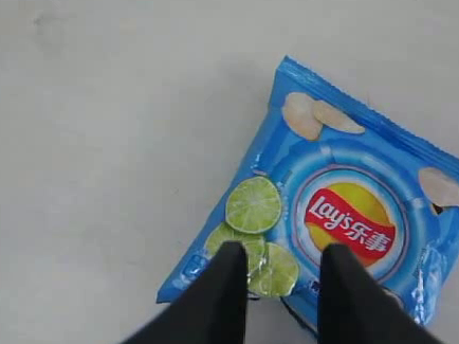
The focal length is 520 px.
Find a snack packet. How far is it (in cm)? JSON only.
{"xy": [329, 173], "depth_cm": 24.3}
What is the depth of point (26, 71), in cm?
26.2
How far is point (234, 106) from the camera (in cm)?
27.4
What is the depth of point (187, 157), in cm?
26.6
